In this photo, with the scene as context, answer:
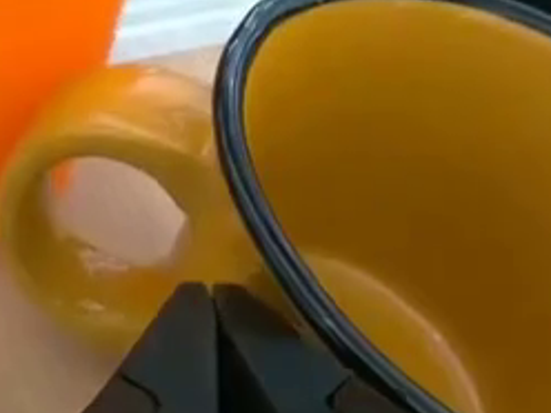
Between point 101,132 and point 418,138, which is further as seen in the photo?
point 418,138

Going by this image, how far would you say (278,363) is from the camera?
81mm

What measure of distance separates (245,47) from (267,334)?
5.8cm

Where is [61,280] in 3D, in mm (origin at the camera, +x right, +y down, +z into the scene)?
(-45, 16, 147)

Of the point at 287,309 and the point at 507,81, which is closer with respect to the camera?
the point at 287,309

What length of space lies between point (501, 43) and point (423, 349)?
0.073 meters

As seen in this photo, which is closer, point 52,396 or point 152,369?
point 152,369

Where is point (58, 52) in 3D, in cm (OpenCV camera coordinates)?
(-4.2, -3.0, 13.5)

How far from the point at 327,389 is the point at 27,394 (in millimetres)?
113

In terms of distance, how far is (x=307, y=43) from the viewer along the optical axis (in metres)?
0.147

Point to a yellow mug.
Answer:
(192,263)

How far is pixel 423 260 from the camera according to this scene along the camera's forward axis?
0.609 ft

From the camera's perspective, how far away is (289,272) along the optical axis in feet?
0.315

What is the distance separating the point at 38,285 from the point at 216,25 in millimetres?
171

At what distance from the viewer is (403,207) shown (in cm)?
18.1

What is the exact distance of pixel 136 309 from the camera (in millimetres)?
148

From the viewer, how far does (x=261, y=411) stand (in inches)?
3.02

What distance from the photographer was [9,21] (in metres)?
0.122
